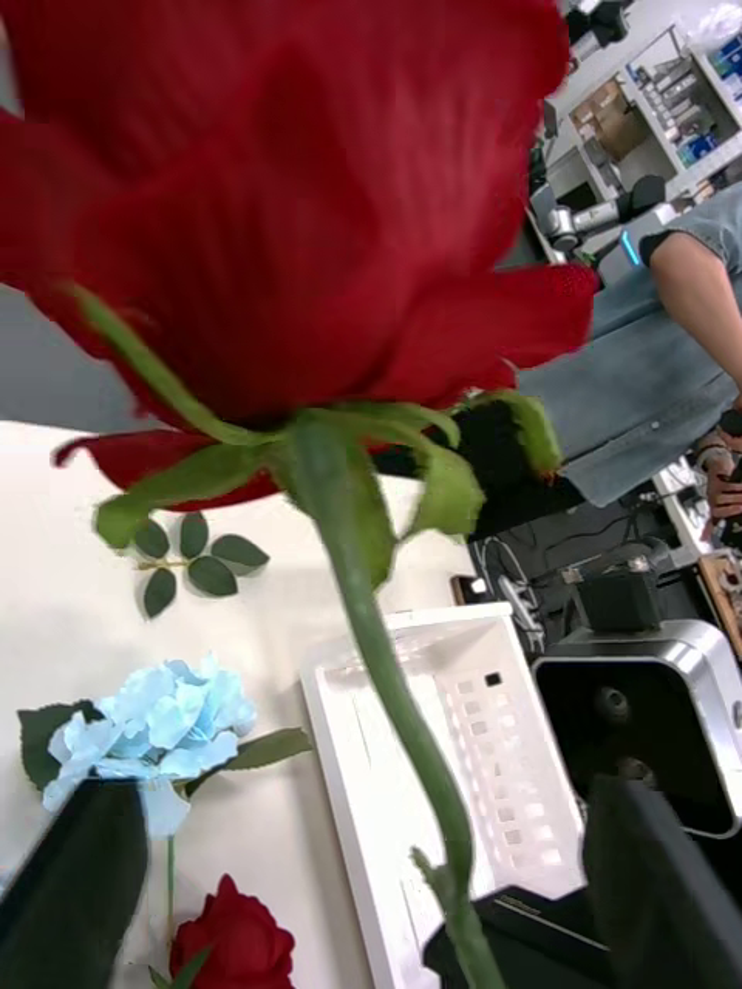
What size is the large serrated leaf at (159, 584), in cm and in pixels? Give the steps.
Actual span ≈ 3.7 cm
Endpoints: (159, 569), (159, 612)
Span in the image = 612 - 569 = 43 px
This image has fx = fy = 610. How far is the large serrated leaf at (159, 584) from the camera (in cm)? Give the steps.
Distance = focal length * actual span / span in the image = 610 * 3.7 / 43 = 52.5 cm
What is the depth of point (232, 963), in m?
0.385
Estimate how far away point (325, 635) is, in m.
0.655
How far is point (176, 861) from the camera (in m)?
0.444
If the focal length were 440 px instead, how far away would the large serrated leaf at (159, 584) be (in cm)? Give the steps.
Distance = focal length * actual span / span in the image = 440 * 3.7 / 43 = 37.9 cm
